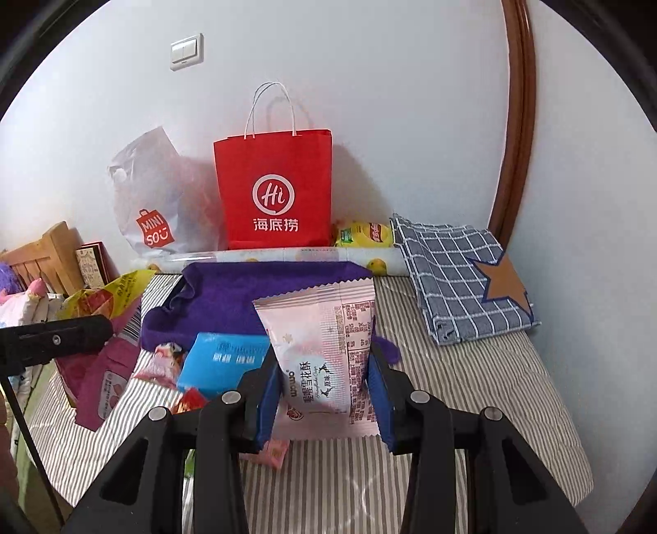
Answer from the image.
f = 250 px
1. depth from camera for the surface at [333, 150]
50.7 centimeters.
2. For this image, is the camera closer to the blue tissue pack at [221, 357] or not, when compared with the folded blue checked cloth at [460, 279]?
Yes.
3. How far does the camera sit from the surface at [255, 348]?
27.7 centimeters.
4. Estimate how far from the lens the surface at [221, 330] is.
37.2 centimeters.
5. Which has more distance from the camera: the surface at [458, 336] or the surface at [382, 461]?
The surface at [458, 336].
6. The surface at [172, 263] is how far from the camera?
48.2 centimeters.
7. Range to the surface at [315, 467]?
21.5 centimeters.
